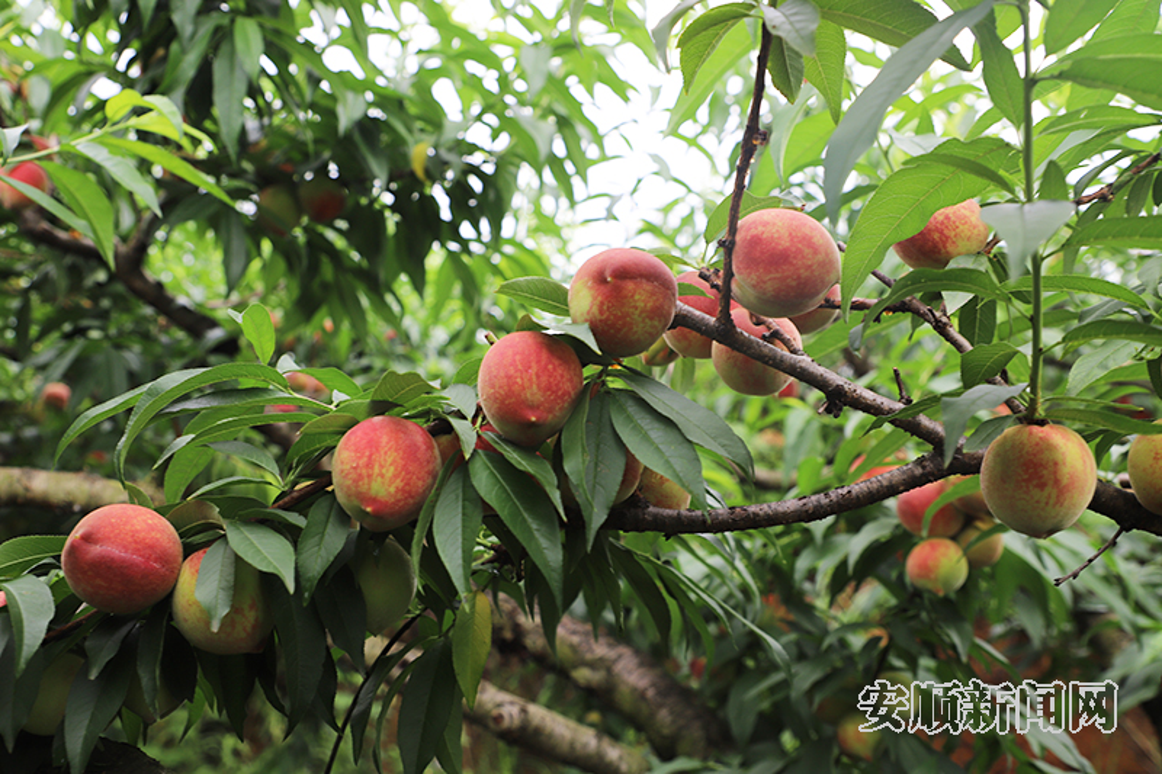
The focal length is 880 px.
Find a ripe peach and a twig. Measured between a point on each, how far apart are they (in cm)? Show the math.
Ripe peach: at (122, 558), depth ≈ 48.8 cm
Twig: at (1091, 559), depth ≈ 49.3 cm
Gap across the image ≈ 54.0 cm
Depth gap = 49.3 - 48.8 = 0.5 cm
Total distance = √(gap across the image² + depth gap²) = √(54.0² + 0.5²) = 54.0 cm
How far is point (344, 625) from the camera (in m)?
0.520
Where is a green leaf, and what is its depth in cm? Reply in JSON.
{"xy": [523, 513], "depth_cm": 48.4}
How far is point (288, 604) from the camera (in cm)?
51.6
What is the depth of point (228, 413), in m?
0.556
